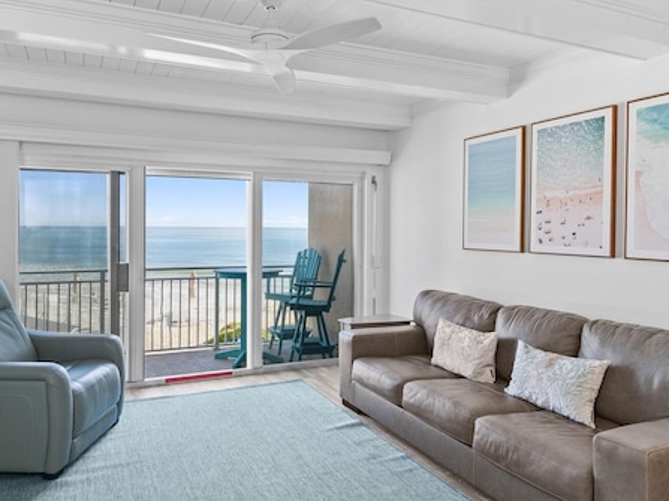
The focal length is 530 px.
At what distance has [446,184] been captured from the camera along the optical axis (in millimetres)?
4597

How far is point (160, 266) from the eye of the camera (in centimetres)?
471

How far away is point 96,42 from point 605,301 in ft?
10.5

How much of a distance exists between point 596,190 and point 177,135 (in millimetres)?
3173

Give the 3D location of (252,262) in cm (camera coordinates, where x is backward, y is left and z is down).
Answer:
(-490, 77, 11)

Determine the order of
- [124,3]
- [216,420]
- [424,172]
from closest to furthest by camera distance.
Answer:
[124,3] → [216,420] → [424,172]

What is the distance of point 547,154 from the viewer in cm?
362

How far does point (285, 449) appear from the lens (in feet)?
10.7

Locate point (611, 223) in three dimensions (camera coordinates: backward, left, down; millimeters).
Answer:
(-3198, -1599, -160)

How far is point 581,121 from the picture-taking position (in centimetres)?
337

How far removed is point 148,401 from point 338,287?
6.99 ft

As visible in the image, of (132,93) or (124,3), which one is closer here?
(124,3)

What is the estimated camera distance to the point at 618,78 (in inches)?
125

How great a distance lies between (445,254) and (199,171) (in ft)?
7.41

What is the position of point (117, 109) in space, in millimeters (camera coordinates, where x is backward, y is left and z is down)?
(-4181, 1769, -1146)

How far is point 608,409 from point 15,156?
4224mm

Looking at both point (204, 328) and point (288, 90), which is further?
point (204, 328)

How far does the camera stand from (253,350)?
16.2 feet

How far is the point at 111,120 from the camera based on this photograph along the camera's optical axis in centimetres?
416

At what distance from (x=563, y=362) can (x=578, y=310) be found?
0.65 meters

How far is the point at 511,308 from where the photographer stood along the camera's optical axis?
359cm

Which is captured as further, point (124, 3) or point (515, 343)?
point (515, 343)

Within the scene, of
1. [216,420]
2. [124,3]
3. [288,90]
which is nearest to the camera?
[124,3]
